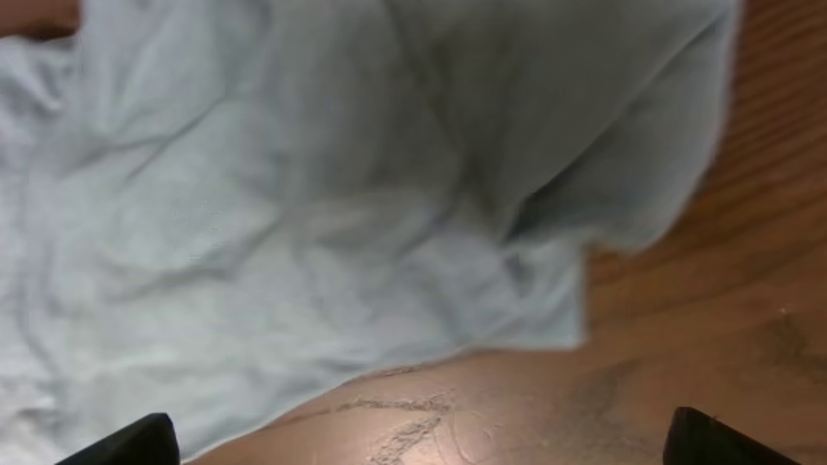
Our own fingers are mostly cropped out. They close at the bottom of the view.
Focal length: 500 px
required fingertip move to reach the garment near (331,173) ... 3.3cm left, then 2.6cm up, then 11.7cm forward
